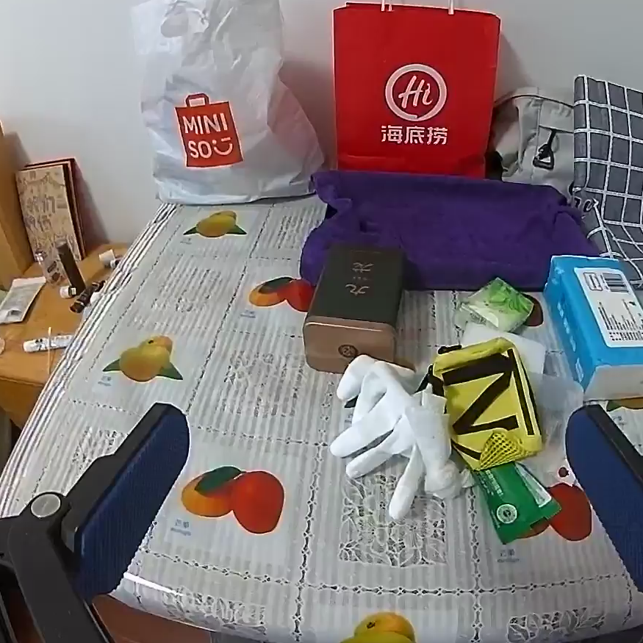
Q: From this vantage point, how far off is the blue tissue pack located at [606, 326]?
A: ~39.0 centimetres
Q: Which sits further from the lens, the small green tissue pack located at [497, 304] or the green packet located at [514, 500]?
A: The small green tissue pack
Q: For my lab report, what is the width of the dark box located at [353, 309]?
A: ~7.7 centimetres
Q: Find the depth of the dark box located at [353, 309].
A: ~39.3 centimetres
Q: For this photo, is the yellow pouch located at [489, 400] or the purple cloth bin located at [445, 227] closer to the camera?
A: The yellow pouch
